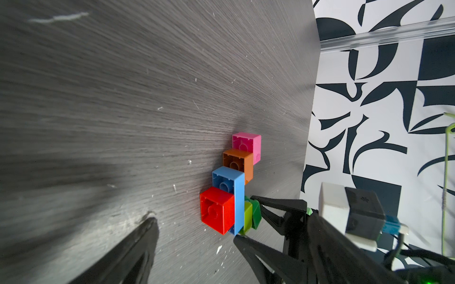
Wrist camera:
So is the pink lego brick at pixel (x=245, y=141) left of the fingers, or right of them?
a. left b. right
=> b
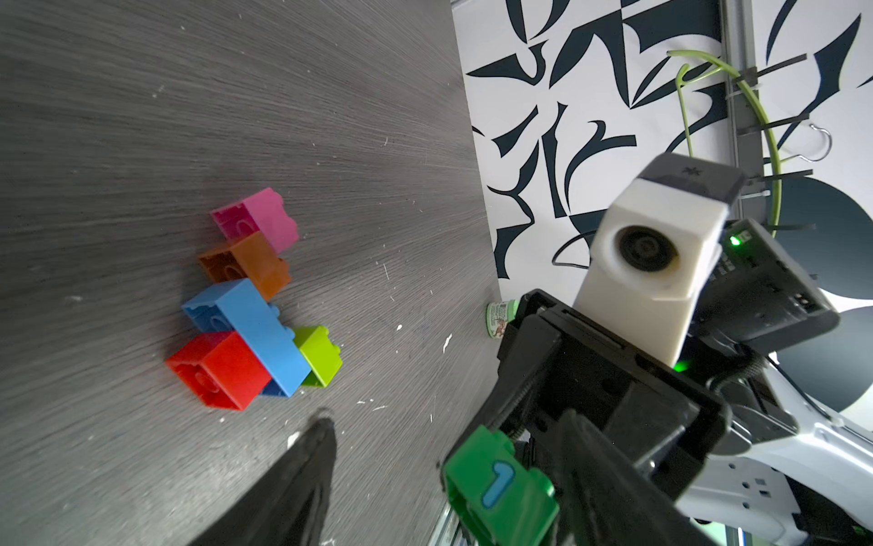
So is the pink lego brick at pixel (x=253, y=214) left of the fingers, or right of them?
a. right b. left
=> b
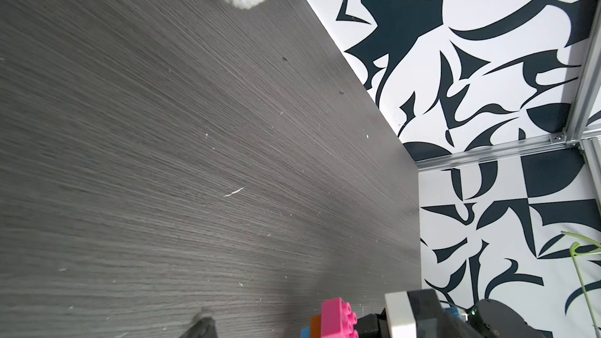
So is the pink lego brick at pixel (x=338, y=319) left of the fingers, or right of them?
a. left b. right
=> b
